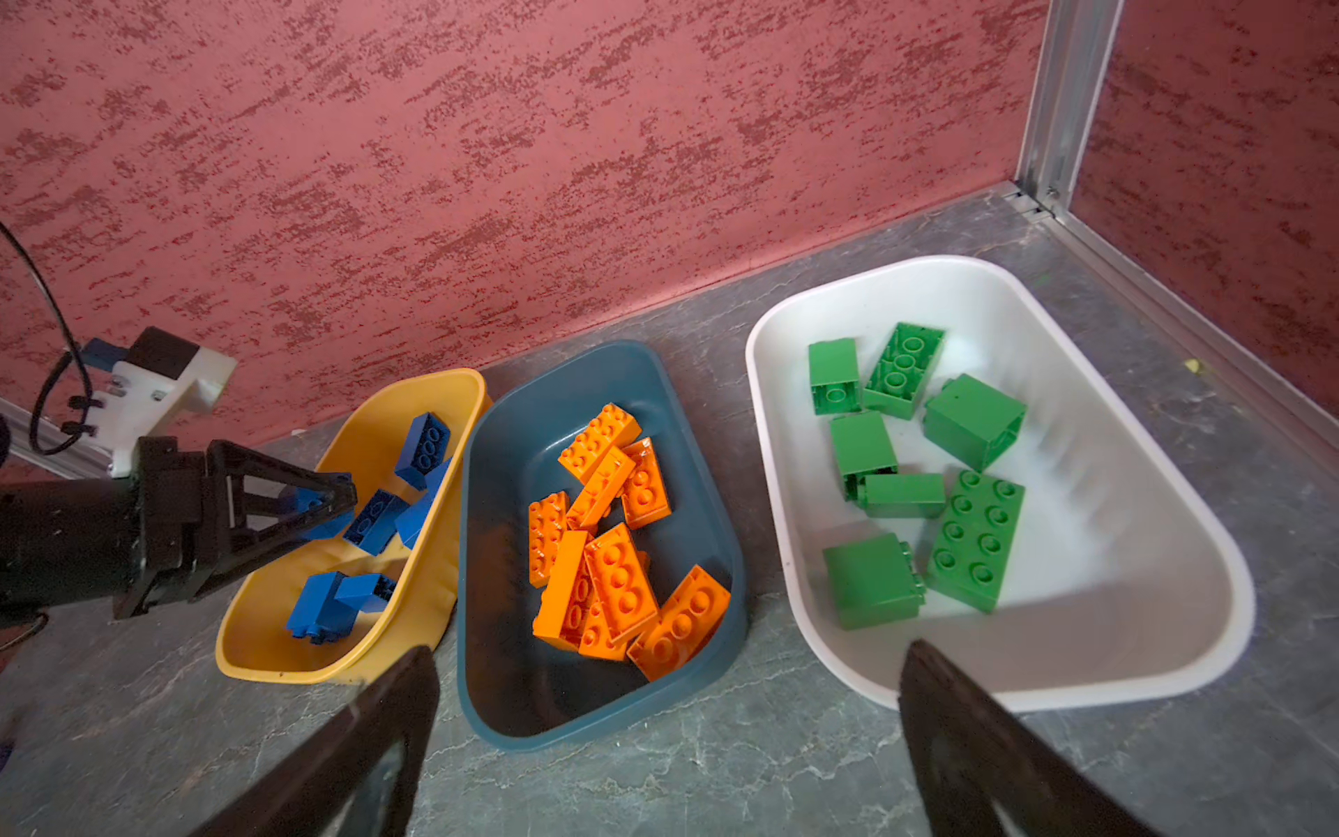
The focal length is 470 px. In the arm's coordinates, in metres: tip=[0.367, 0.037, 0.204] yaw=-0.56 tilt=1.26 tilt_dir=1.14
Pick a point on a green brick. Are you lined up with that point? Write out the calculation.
Green brick: pixel (876, 582)
Going straight down, the gripper lands at: (801, 798)
Offset right in the picture ≈ 0.059 m
Offset up in the picture ≈ 0.075 m
Picture right, in the arm's axes = (cos(yaw), sin(yaw)) = (cos(-0.56), sin(-0.56)) = (0.847, -0.531)
Picture up, in the arm's axes = (-sin(yaw), cos(yaw)) = (0.531, 0.847)
Move = offset right × picture right + offset up × picture up = 0.059 × (0.847, -0.531) + 0.075 × (0.531, 0.847) = (0.090, 0.032) m
New position = tip + move = (0.367, 0.037) + (0.090, 0.032) = (0.457, 0.069) m
Distance to move = √(0.090² + 0.032²) = 0.096 m
Lined up (within 0.02 m)? 0.096 ≥ 0.02, so no
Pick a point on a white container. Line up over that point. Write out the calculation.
White container: pixel (1123, 617)
Going straight down, the gripper lands at: (801, 798)
Offset right in the picture ≈ 0.161 m
Offset up in the picture ≈ 0.055 m
Picture right, in the arm's axes = (cos(yaw), sin(yaw)) = (cos(-0.56), sin(-0.56)) = (0.847, -0.531)
Picture up, in the arm's axes = (-sin(yaw), cos(yaw)) = (0.531, 0.847)
Move = offset right × picture right + offset up × picture up = 0.161 × (0.847, -0.531) + 0.055 × (0.531, 0.847) = (0.166, -0.039) m
New position = tip + move = (0.367, 0.037) + (0.166, -0.039) = (0.533, -0.002) m
Distance to move = √(0.166² + (-0.039)²) = 0.171 m
Lined up already (within 0.02 m)? 0.171 ≥ 0.02, so no
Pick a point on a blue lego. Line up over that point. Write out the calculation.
Blue lego: pixel (429, 434)
Going straight down, the gripper lands at: (801, 798)
Offset right in the picture ≈ -0.295 m
Offset up in the picture ≈ 0.274 m
Picture right, in the arm's axes = (cos(yaw), sin(yaw)) = (cos(-0.56), sin(-0.56)) = (0.847, -0.531)
Picture up, in the arm's axes = (-sin(yaw), cos(yaw)) = (0.531, 0.847)
Move = offset right × picture right + offset up × picture up = -0.295 × (0.847, -0.531) + 0.274 × (0.531, 0.847) = (-0.104, 0.389) m
New position = tip + move = (0.367, 0.037) + (-0.104, 0.389) = (0.263, 0.426) m
Distance to move = √((-0.104)² + 0.389²) = 0.403 m
Lined up already (within 0.02 m)? 0.403 ≥ 0.02, so no
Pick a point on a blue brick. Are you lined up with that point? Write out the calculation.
Blue brick: pixel (365, 591)
Going straight down, the gripper lands at: (801, 798)
Offset right in the picture ≈ -0.290 m
Offset up in the picture ≈ 0.124 m
Picture right, in the arm's axes = (cos(yaw), sin(yaw)) = (cos(-0.56), sin(-0.56)) = (0.847, -0.531)
Picture up, in the arm's axes = (-sin(yaw), cos(yaw)) = (0.531, 0.847)
Move = offset right × picture right + offset up × picture up = -0.290 × (0.847, -0.531) + 0.124 × (0.531, 0.847) = (-0.180, 0.259) m
New position = tip + move = (0.367, 0.037) + (-0.180, 0.259) = (0.187, 0.296) m
Distance to move = √((-0.180)² + 0.259²) = 0.315 m
Lined up (within 0.02 m)? 0.315 ≥ 0.02, so no
